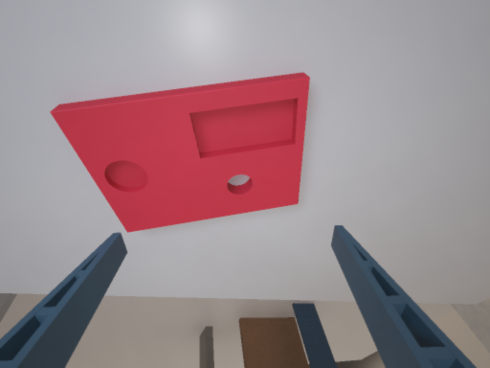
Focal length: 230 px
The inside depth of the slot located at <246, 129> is 0.007 m.
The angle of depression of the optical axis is 50°.
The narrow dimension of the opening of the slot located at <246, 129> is 0.034 m.
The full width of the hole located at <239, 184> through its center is 0.021 m.
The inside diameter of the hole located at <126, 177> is 0.029 m.
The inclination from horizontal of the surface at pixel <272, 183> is 0°.
